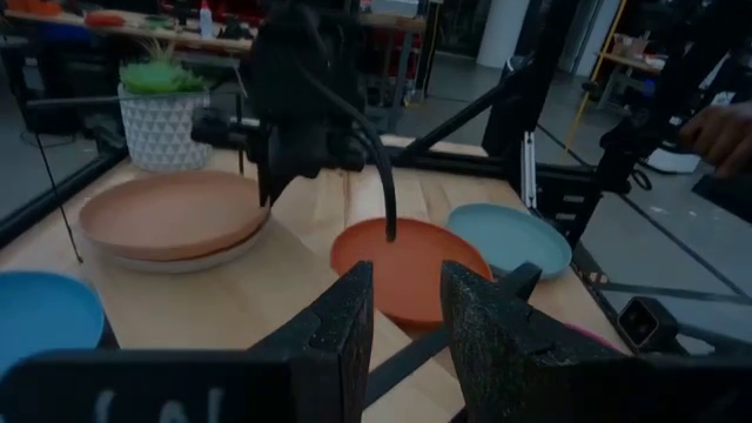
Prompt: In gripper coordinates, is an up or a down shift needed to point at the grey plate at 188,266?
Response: Down.

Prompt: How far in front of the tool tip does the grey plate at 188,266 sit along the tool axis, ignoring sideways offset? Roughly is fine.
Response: Approx. 0.23 metres.

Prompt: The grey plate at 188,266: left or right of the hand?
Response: Left.

